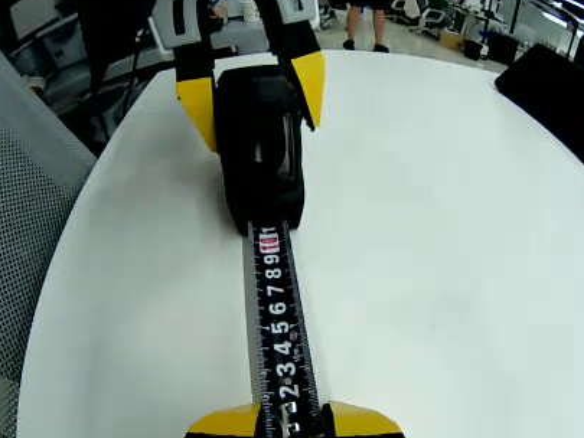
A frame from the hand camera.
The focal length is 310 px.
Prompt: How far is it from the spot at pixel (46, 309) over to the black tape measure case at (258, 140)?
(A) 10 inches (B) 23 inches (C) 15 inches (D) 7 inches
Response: (D)

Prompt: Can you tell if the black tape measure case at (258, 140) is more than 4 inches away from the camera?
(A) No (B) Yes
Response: (B)

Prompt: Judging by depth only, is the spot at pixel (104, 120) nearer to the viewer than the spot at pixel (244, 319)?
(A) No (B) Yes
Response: (A)

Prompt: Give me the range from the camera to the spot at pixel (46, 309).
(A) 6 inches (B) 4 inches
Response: (A)

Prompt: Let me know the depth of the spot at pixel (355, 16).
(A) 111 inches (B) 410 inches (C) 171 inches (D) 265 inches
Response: (A)

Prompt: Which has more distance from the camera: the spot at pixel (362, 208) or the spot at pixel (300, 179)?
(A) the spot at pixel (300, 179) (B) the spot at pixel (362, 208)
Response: (B)

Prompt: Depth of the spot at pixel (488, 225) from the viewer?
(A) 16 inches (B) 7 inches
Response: (B)

